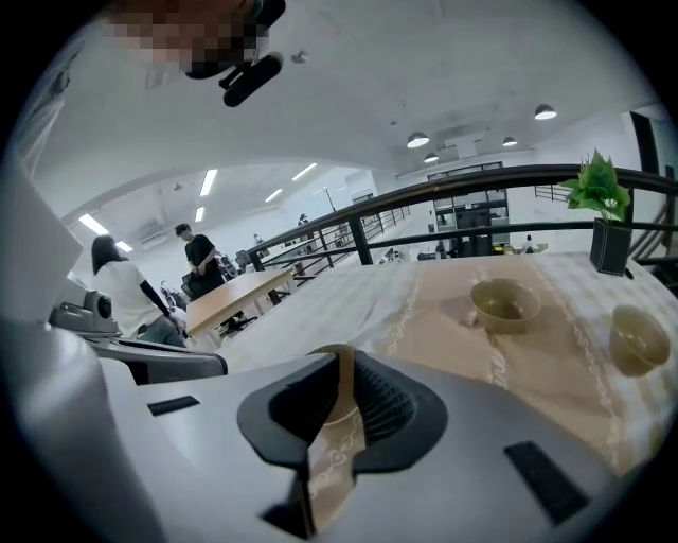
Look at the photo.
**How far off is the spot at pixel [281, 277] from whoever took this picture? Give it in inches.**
44.9 in

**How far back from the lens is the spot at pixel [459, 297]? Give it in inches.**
11.5 in

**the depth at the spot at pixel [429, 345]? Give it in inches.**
8.7 in

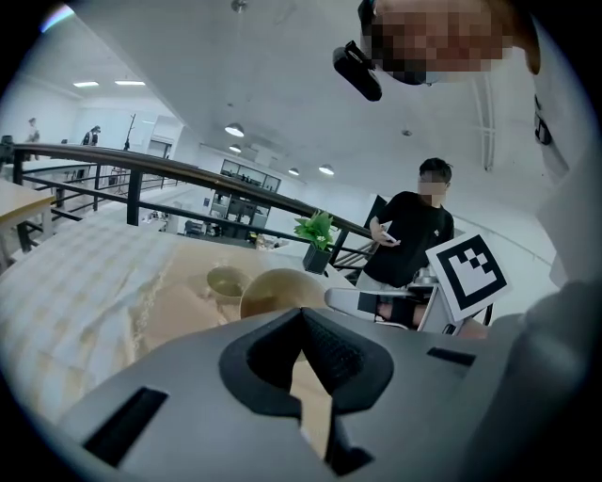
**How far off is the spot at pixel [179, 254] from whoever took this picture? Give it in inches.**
14.7 in

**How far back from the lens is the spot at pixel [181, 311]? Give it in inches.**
8.8 in

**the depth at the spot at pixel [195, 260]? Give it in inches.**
15.3 in

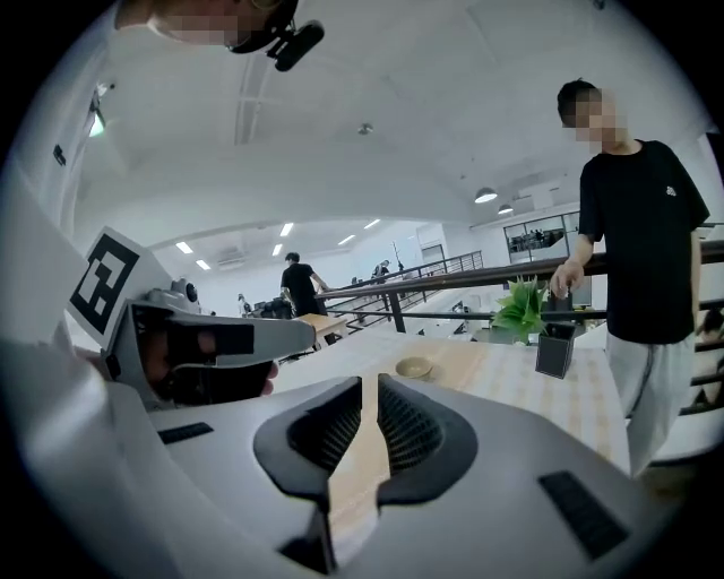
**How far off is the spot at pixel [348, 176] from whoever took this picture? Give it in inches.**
103.2 in

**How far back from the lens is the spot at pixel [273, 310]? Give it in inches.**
112.4 in

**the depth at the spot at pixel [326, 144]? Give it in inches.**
86.6 in

